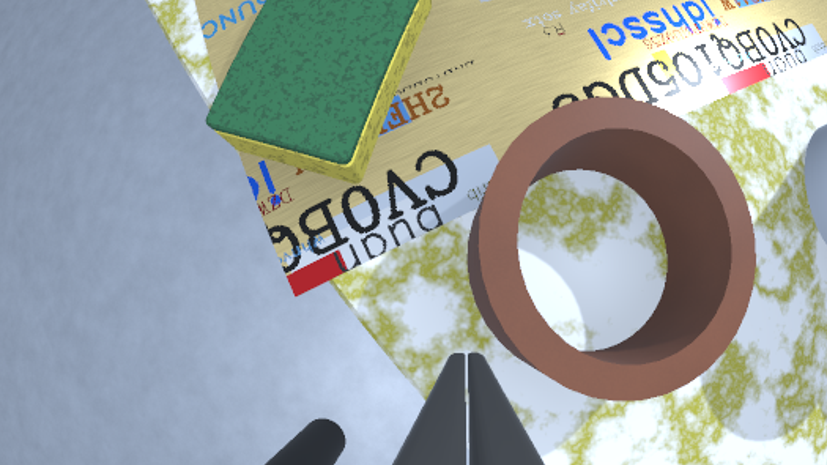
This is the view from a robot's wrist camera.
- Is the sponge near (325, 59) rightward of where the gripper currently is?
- no
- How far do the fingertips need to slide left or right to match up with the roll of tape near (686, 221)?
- right 8.7 cm
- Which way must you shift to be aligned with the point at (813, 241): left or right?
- right
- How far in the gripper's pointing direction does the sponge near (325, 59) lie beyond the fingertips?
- 6.8 cm
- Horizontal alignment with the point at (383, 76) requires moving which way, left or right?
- left
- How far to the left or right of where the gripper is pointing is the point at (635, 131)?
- right 5.7 cm
